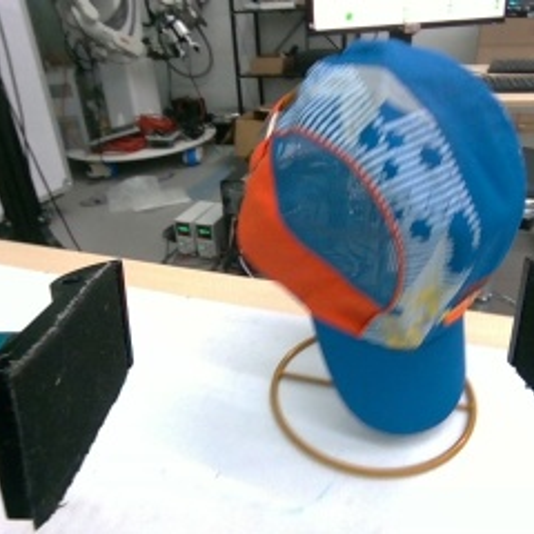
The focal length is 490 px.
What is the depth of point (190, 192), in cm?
251.6
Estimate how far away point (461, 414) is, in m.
0.364
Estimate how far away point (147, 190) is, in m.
2.544
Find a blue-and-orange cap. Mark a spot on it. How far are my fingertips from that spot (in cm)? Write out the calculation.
Where the fingertips would meet: at (307, 294), depth: about 11.2 cm
Blue-and-orange cap: at (388, 212), depth: about 22.4 cm
Ahead = object depth - fingertip depth = 22.4 - 11.2 = 11.2 cm
Right of the fingertips: about 4.6 cm
Down from the fingertips: about -3.1 cm
Distance = sqrt(ahead^2 + right^2 + down^2) = sqrt(11.2^2 + 4.6^2 + (-3.1)^2) = 12.5 cm
